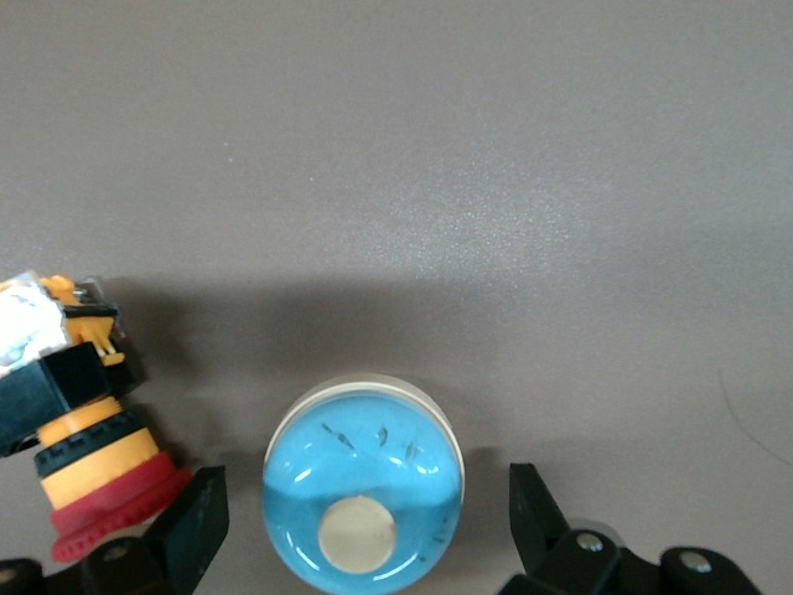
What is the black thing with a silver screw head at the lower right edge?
A gripper finger
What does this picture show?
A round, shiny blue object with a pale rim and a pale center sits on a grey surface between black gripper fingers, next to a stacked item in yellow, black and red.
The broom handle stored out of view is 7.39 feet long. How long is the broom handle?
7.39 feet
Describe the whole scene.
A plain grey surface fills most of the view, with soft shadows and a faint thin curved line on the right. Near the bottom is a glossy blue round object with a pale circle on it, and to its left is an object with yellow, black and red layers. Black gripper parts reach in from the lower left and lower right.
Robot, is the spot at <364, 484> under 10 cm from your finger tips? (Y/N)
Y
